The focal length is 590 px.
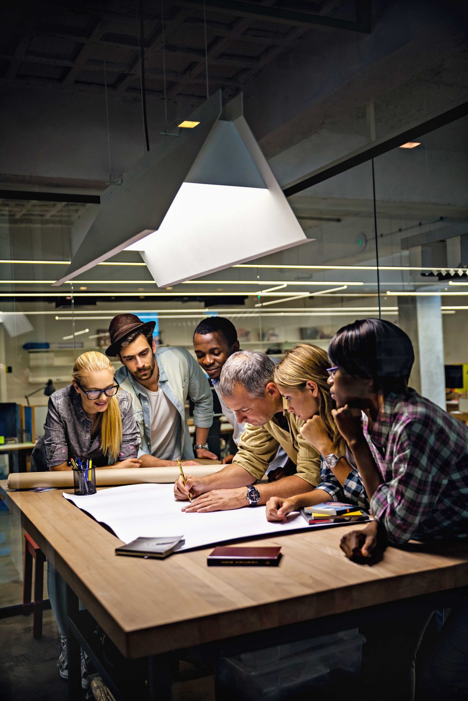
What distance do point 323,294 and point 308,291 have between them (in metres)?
0.14

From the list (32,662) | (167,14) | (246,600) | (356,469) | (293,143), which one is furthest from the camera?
(293,143)

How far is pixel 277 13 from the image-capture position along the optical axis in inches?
104

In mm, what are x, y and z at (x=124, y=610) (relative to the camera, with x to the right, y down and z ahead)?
(-221, 525, 1186)

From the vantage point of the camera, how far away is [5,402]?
127 inches

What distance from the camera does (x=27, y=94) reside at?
3078 millimetres

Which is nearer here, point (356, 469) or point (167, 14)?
point (356, 469)

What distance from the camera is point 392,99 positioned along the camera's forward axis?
9.23 ft

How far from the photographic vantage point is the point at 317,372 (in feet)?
6.54

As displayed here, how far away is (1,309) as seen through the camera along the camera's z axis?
3.32 m

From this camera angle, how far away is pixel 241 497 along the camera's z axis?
2.03 meters

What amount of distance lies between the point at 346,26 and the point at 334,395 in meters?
1.88

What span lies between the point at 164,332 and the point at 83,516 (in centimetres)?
161

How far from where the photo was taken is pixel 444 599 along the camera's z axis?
1452 mm

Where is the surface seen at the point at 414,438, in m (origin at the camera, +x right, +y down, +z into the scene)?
(0.44, 0.22, 1.45)

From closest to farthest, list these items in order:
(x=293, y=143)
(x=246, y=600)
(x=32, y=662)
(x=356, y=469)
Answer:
(x=246, y=600) → (x=356, y=469) → (x=32, y=662) → (x=293, y=143)

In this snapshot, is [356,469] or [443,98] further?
[443,98]

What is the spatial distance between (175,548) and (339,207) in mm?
1663

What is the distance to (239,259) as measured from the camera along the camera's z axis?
2068 millimetres

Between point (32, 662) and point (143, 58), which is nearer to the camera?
point (32, 662)

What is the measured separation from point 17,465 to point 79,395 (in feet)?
2.24

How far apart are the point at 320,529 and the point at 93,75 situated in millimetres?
2607

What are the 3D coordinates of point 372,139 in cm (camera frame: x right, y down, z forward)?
(66, -101, 280)
